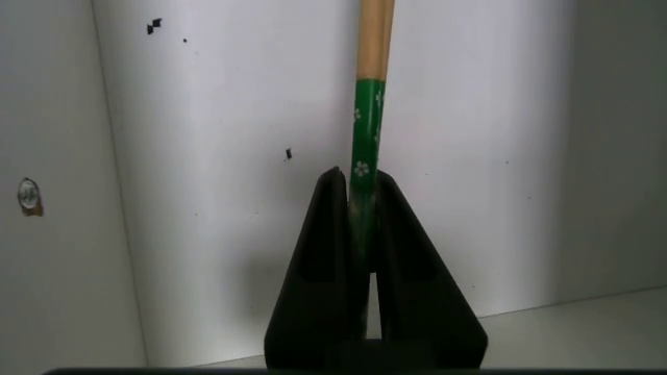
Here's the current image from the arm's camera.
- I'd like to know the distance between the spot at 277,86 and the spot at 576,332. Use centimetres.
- ~20.6 cm
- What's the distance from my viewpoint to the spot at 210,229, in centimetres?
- ~16.5 cm
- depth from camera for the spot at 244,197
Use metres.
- ~0.166 m
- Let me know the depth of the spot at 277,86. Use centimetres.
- ~16.2 cm
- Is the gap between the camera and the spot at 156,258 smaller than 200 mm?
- Yes
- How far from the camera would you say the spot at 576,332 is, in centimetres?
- ~18.4 cm
